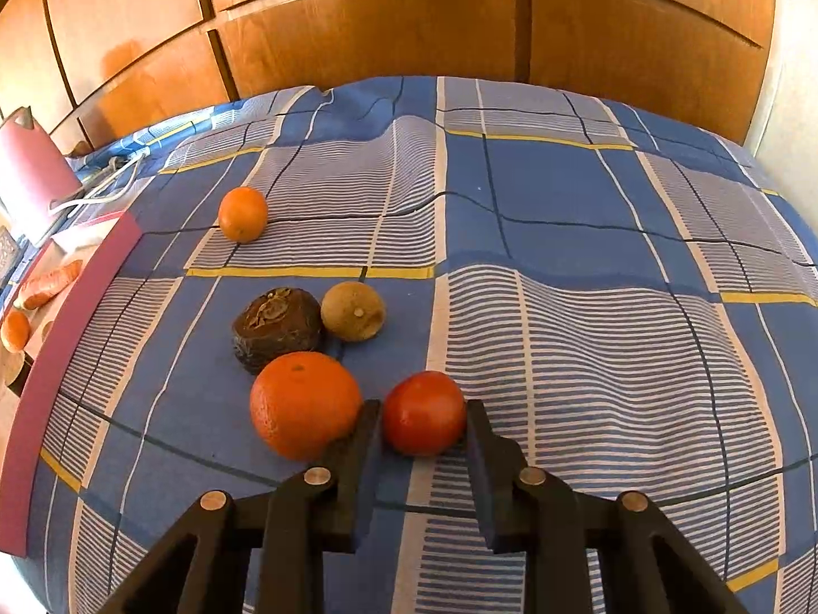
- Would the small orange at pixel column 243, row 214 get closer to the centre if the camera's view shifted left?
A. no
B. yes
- B
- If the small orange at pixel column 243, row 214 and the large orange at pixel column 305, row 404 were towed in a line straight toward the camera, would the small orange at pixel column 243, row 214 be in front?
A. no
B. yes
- A
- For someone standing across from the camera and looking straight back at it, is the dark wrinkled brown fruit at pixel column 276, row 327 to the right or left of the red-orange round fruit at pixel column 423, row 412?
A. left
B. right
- B
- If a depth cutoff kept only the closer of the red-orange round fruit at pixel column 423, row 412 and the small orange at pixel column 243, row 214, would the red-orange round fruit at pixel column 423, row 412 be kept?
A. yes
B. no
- A
